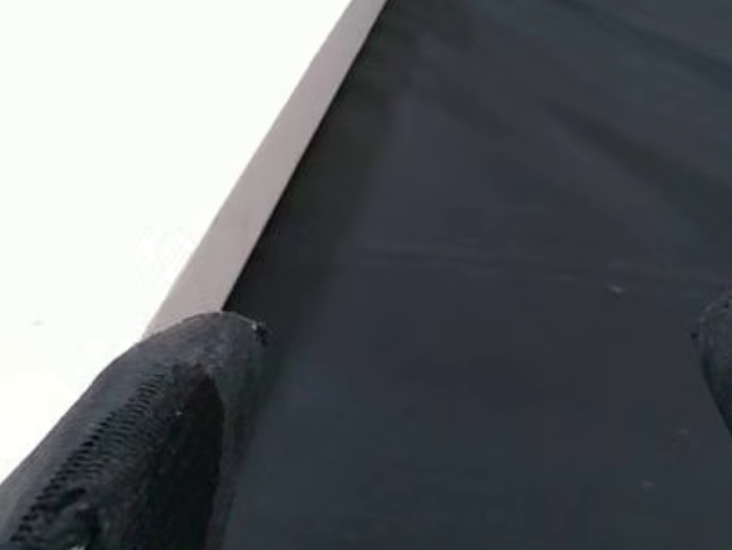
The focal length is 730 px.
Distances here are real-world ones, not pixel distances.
Question: Tell me how far it is between the spot at pixel [624, 53] and the spot at pixel [309, 337].
Answer: around 9.4 inches

Question: Checking: how far is the spot at pixel [528, 169] from my camera right now?
Answer: around 11.2 inches

Question: In three-dimensional space, how far apart are the spot at pixel [369, 60] and the spot at pixel [528, 169]?
Answer: around 4.0 inches

